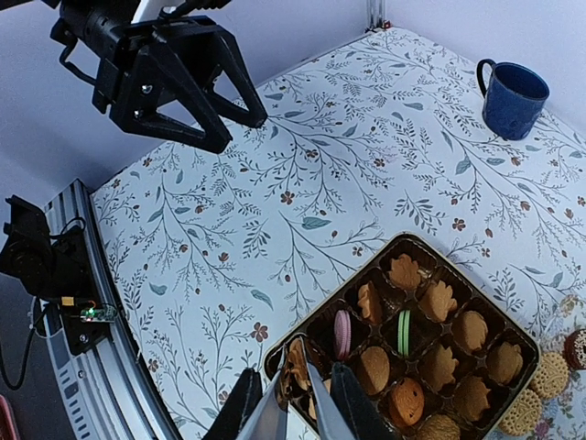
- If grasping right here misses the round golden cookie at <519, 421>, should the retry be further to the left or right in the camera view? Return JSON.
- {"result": "right"}
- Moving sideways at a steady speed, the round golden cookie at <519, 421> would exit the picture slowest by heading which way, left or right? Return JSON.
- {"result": "left"}
